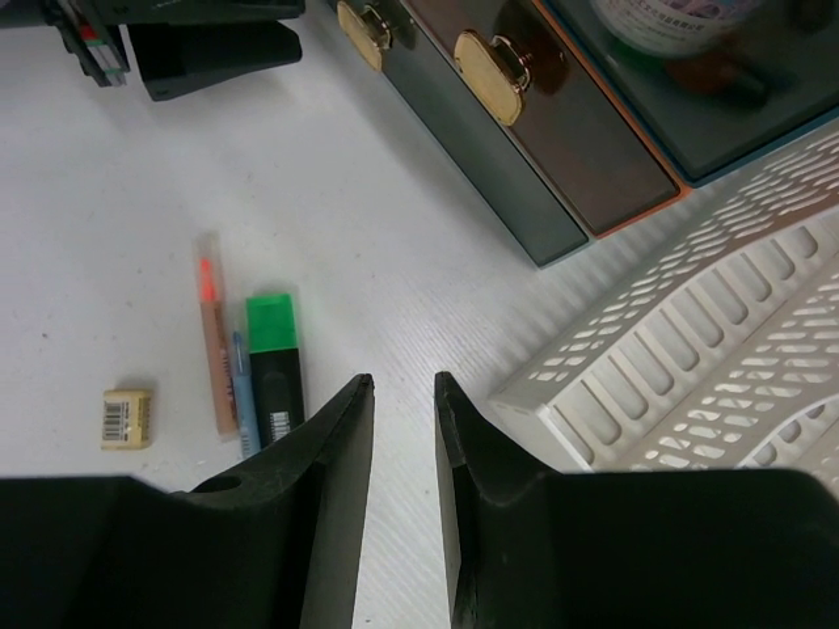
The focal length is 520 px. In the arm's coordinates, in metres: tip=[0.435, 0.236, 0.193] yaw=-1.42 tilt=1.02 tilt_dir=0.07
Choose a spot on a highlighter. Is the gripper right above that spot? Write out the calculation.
Highlighter: pixel (275, 357)
Spot straight below the gripper: (378, 390)
Error right in the image ≈ -0.059 m
Error up in the image ≈ 0.019 m
Image right, in the arm's axes = (cos(yaw), sin(yaw)) = (cos(-1.42), sin(-1.42)) = (0.150, -0.989)
Image up, in the arm's axes = (-sin(yaw), cos(yaw)) = (0.989, 0.150)
Move = error right × image right + error up × image up = -0.059 × (0.150, -0.989) + 0.019 × (0.989, 0.150) = (0.010, 0.061) m
Target = tip + move = (0.435, 0.236) + (0.010, 0.061) = (0.445, 0.297) m
Length of the move = √(0.010² + 0.061²) = 0.062 m
Lined up (within 0.02 m)? 0.062 ≥ 0.02, so no
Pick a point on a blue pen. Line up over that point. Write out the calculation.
Blue pen: pixel (243, 389)
Spot straight below the gripper: (378, 390)
Error right in the image ≈ -0.077 m
Error up in the image ≈ 0.002 m
Image right, in the arm's axes = (cos(yaw), sin(yaw)) = (cos(-1.42), sin(-1.42)) = (0.150, -0.989)
Image up, in the arm's axes = (-sin(yaw), cos(yaw)) = (0.989, 0.150)
Move = error right × image right + error up × image up = -0.077 × (0.150, -0.989) + 0.002 × (0.989, 0.150) = (-0.010, 0.076) m
Target = tip + move = (0.435, 0.236) + (-0.010, 0.076) = (0.425, 0.312) m
Length of the move = √((-0.010)² + 0.076²) = 0.077 m
Lined up to begin with (within 0.02 m)? 0.077 ≥ 0.02, so no
